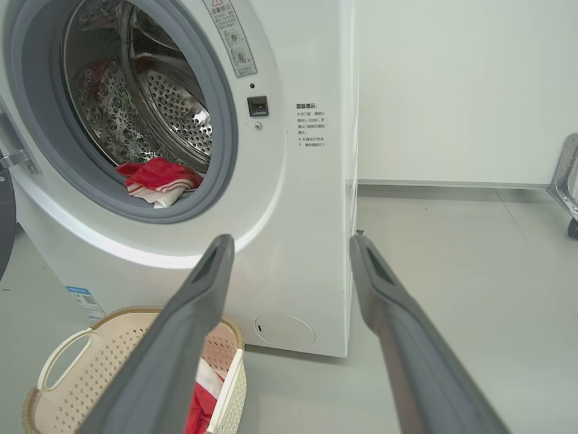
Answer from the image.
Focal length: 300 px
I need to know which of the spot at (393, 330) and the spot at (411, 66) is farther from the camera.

The spot at (411, 66)

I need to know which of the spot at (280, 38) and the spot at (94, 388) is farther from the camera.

The spot at (94, 388)

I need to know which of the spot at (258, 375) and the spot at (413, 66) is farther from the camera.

The spot at (413, 66)

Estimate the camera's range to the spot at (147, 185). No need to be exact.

Roughly 18 in

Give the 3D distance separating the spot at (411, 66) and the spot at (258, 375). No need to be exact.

Roughly 29 in

